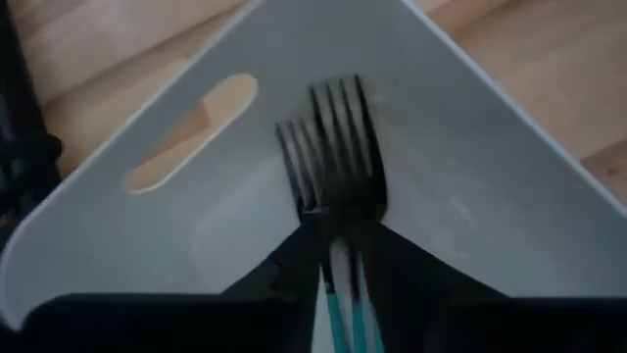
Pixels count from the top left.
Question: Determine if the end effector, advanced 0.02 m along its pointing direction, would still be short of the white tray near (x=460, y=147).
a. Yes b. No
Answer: a

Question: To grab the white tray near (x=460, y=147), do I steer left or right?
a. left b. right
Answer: b

